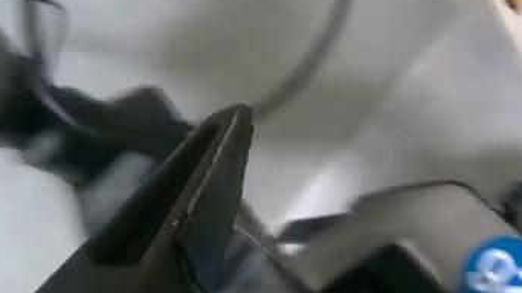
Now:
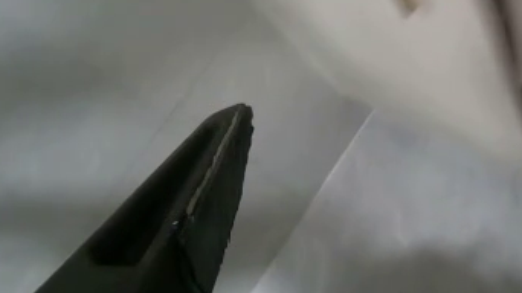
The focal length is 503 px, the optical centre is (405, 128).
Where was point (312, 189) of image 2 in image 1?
[395, 70]
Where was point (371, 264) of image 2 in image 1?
[446, 153]
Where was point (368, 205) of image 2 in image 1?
[451, 94]
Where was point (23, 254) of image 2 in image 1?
[114, 66]
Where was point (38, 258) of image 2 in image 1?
[127, 75]
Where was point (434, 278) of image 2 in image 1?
[510, 175]
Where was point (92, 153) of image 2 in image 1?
out of view
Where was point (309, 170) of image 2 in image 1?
[395, 47]
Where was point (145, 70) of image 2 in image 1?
out of view
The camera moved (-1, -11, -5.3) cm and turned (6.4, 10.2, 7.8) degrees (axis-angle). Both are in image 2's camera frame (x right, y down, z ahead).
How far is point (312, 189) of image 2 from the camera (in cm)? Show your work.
Same point in image 1: (395, 70)
Lens distortion: small
With the camera's turn undone = (395, 70) rotated by (-6.4, -10.2, -7.8) degrees = (301, 134)
Parallax in y = 134 − 189 = -55 px
Pixels from centre = 134 − 128 = 6 px
Depth = (focal length × move down − pixels from centre × move ahead) ÷ parallax = (503 × (-11) − 6 × (-5.3)) ÷ (-55) = (-5533 − (-31.8)) ÷ (-55) = -5501.2 ÷ (-55) = 100.0 cm
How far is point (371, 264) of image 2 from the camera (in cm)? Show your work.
Same point in image 1: (446, 153)
Lens distortion: small
With the camera's turn undone = (446, 153) rotated by (-6.4, -10.2, -7.8) degrees = (363, 210)
Parallax in y = 210 − 264 = -54 px
Pixels from centre = 210 − 128 = 82 px
Depth = (focal length × move down − pixels from centre × move ahead) ÷ parallax = (503 × (-11) − 82 × (-5.3)) ÷ (-54) = (-5533 − (-434.6)) ÷ (-54) = -5098.4 ÷ (-54) = 94.4 cm
